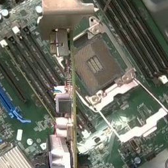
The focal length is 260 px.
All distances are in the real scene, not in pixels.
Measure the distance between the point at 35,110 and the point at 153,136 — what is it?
0.155m

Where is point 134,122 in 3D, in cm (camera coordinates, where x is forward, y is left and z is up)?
(34.3, -6.2, -4.8)

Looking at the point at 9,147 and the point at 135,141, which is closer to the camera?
the point at 9,147

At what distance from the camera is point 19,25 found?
30.6 cm

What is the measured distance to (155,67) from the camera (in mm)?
338

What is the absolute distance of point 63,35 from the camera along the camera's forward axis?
16.7 centimetres

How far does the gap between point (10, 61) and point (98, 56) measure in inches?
4.27

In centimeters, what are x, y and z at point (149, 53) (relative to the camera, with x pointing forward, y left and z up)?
(33.7, -7.9, 3.8)

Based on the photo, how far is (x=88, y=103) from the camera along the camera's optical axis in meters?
0.327

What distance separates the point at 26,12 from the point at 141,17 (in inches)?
5.55

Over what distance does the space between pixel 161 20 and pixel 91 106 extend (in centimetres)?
13.3

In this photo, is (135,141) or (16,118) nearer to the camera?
(16,118)

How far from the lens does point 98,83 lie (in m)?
0.327

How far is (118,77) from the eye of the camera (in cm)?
33.1

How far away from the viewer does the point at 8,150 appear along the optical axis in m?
0.314

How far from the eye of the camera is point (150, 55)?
337 millimetres
